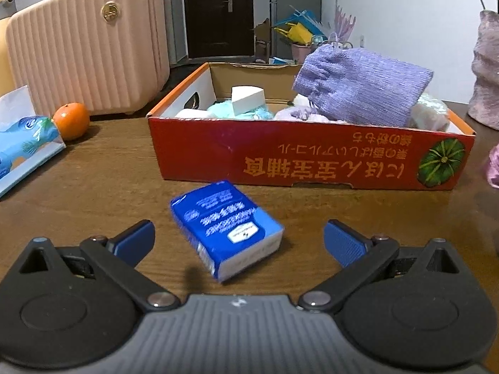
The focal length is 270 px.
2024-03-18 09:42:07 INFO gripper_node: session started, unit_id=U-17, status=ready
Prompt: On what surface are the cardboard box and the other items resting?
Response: The items are resting on a brown wooden tabletop.

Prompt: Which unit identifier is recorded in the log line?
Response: U-17

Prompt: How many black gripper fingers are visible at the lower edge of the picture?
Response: Two gripper fingers

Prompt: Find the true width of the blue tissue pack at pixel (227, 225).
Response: 5.5 cm

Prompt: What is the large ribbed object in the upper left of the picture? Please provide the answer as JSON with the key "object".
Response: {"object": "pink suitcase"}

